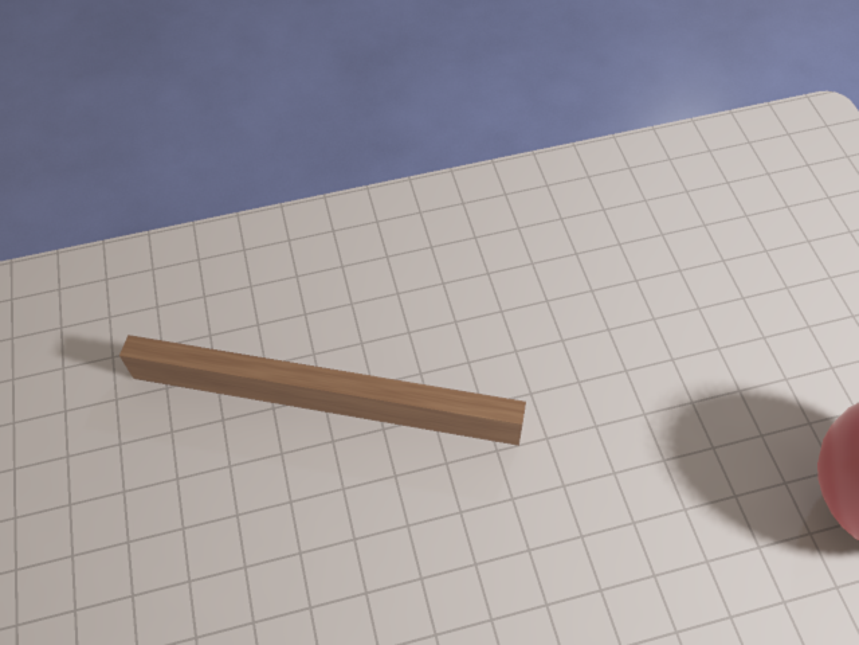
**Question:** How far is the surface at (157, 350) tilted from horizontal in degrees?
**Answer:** 0 deg.

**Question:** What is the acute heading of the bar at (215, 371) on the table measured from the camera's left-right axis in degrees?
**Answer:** 11 deg.

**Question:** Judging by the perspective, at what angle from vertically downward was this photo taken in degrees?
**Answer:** 32 deg.

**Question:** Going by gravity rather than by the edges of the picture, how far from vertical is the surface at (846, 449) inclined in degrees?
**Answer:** 27 deg.

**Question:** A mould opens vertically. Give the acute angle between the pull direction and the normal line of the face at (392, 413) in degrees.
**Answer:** 90 deg.

